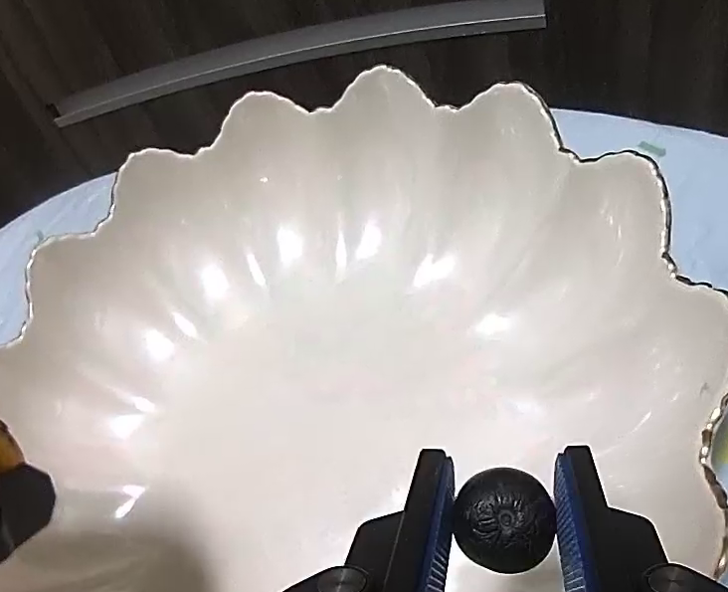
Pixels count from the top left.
- What's farther from the viewpoint: pixel (646, 254) or pixel (71, 344)?
- Pixel (71, 344).
- Estimate the distance from the camera to pixel (556, 448). I need it in cm.
- Roughly 19 centimeters.
- From where this photo was taken, how far away is pixel (345, 585) in cm?
- Roughly 8 centimeters.
- I'd like the distance from the camera to pixel (31, 64). I need it in cm.
- Roughly 61 centimeters.
- Report the depth value at pixel (186, 376). I need it in cm.
- Roughly 27 centimeters.
- What is the depth value of pixel (369, 565) in cm?
- Roughly 8 centimeters.
- Tell me how far it is between pixel (186, 376) and pixel (646, 254). I need it in cm.
- Roughly 20 centimeters.
